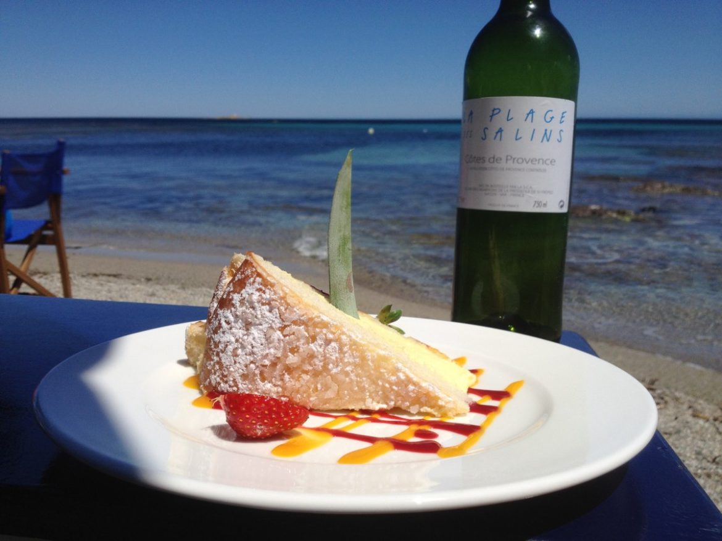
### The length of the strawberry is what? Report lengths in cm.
3.4

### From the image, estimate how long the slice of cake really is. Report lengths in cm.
13.2

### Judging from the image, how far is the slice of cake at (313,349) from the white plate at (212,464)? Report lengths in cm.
11.4

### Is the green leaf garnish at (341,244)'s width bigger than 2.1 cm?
Nope.

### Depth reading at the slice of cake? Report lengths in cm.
43.7

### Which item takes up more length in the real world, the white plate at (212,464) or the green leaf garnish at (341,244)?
white plate

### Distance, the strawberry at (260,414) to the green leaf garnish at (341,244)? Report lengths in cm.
10.7

